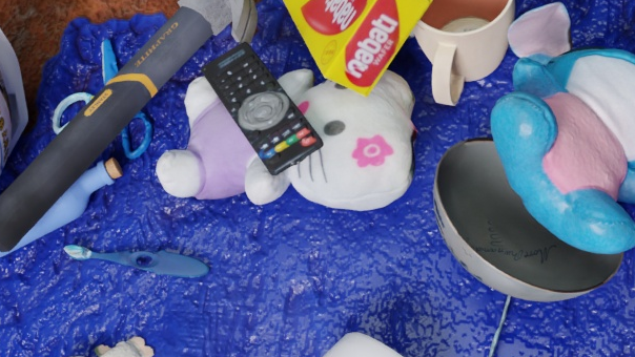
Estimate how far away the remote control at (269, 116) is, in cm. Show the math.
Opposite edges: (226, 51), (300, 161)
True size parallel to the image plane: about 10.2 cm
Size in the image = sqrt((300 - 226)^2 + (161 - 51)^2) = 133 px
Focal length: about 960 px
Distance = focal length * true size / size in the image = 960 * 10.2 / 133 = 73.6 cm
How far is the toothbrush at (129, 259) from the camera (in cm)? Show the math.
Opposite edges: (64, 250), (208, 268)
True size parallel to the image plane: about 12.2 cm
Size in the image = sqrt((208 - 64)^2 + (268 - 250)^2) = 145 px
Distance = focal length * true size / size in the image = 960 * 12.2 / 145 = 80.8 cm
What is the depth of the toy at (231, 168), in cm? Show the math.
Opposite edges: (156, 161), (413, 170)
True size parallel to the image plane: about 20.7 cm
Size in the image = sqrt((413 - 156)^2 + (170 - 161)^2) = 257 px
Distance = focal length * true size / size in the image = 960 * 20.7 / 257 = 77.3 cm
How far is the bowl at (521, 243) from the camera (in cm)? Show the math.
Opposite edges: (443, 154), (598, 288)
True size parallel to the image plane: about 15.1 cm
Size in the image = sqrt((598 - 443)^2 + (288 - 154)^2) = 205 px
Distance = focal length * true size / size in the image = 960 * 15.1 / 205 = 70.7 cm
